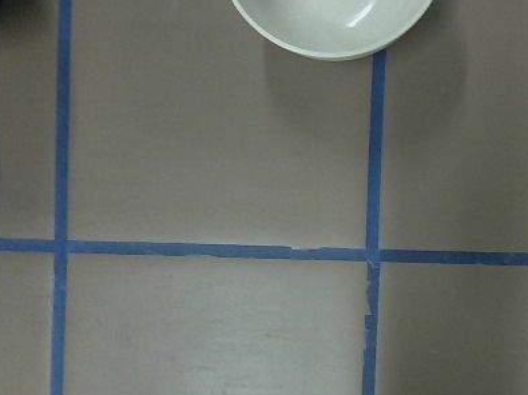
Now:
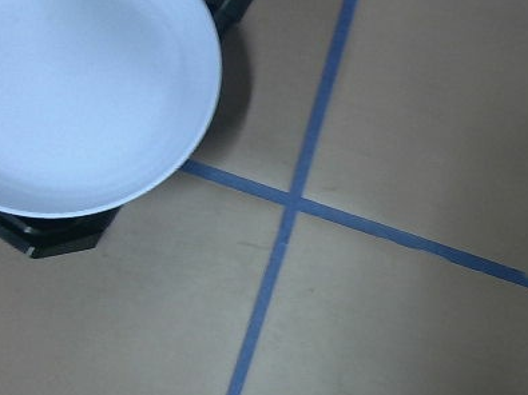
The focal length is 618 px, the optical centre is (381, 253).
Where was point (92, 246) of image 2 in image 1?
out of view
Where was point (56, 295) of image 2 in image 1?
out of view
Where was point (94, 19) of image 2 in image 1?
out of view
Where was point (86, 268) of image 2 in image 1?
out of view
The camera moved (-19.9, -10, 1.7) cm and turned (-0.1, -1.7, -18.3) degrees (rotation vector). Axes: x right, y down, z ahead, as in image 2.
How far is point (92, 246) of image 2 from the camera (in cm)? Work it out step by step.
In image 1: out of view, so can't triangulate
Estimated depth ≈ 45.4 cm
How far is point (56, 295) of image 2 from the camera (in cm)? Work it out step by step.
In image 1: out of view, so can't triangulate
Estimated depth ≈ 45.9 cm
